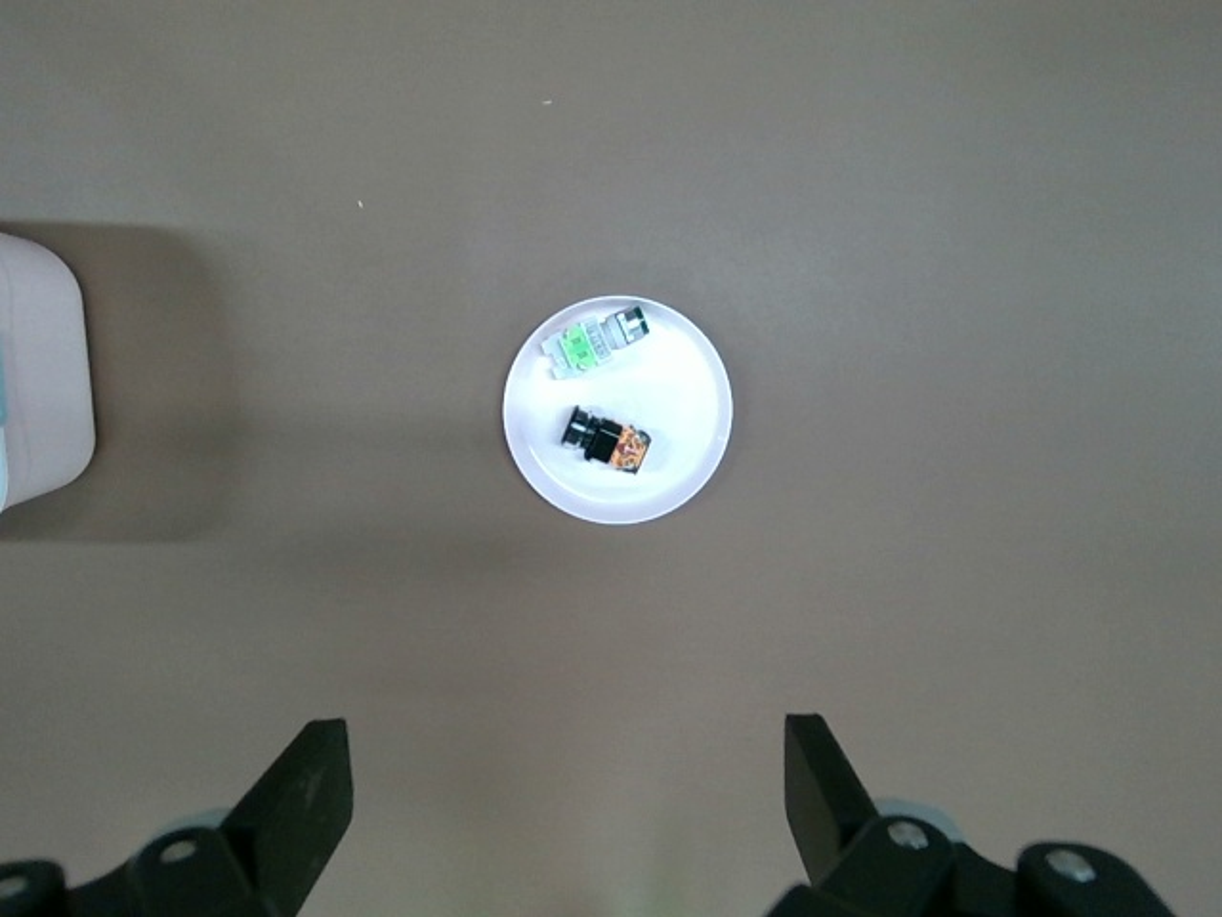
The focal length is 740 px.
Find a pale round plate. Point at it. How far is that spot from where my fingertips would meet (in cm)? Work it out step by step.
Where the fingertips would meet: at (566, 730), depth ≈ 16.4 cm
Pale round plate: at (663, 386), depth ≈ 60.4 cm
Ahead = object depth - fingertip depth = 60.4 - 16.4 = 44.0 cm
Right of the fingertips ≈ 5.0 cm
Down from the fingertips ≈ -12.1 cm
Straight-line distance = √(ahead² + right² + down²) = √(44.0² + 5.0² + (-12.1)²) = 45.9 cm
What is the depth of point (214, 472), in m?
0.611
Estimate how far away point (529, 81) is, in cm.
56.8
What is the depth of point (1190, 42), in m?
0.574
